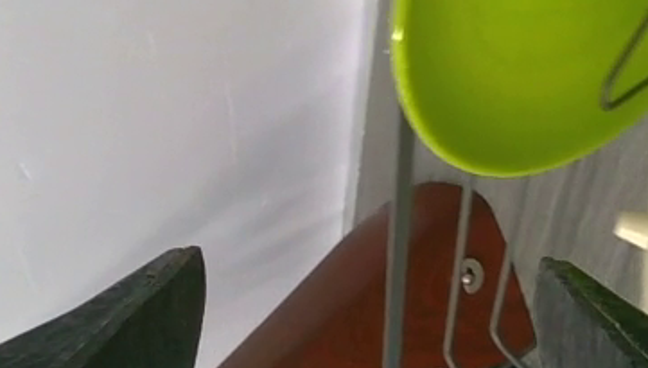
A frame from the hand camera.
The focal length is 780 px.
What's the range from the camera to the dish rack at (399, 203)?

32.7 cm from the camera.

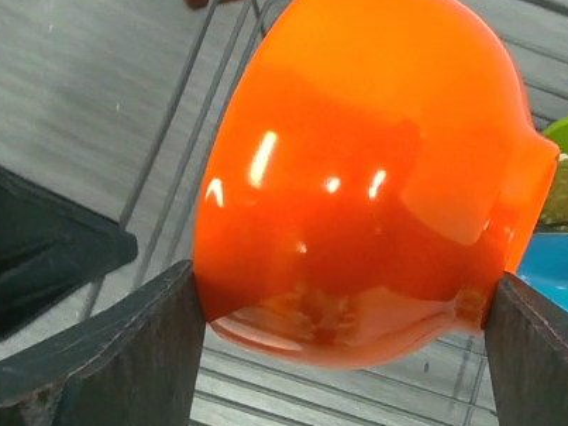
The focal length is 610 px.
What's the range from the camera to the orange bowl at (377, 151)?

12.1 cm from the camera.

